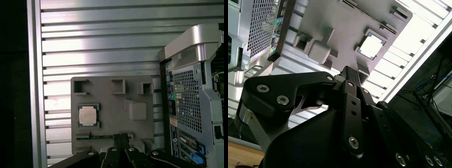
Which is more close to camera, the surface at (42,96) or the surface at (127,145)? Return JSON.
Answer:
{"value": "surface at (127,145)"}
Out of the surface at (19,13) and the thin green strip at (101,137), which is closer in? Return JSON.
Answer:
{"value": "thin green strip at (101,137)"}
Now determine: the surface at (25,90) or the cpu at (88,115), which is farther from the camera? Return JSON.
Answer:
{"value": "surface at (25,90)"}
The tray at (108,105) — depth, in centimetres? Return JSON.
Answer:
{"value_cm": 36.8}
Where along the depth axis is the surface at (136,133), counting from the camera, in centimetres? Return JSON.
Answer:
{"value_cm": 36.8}
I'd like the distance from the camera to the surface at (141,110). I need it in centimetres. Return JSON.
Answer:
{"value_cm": 23.0}
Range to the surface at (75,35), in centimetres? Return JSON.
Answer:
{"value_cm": 37.8}
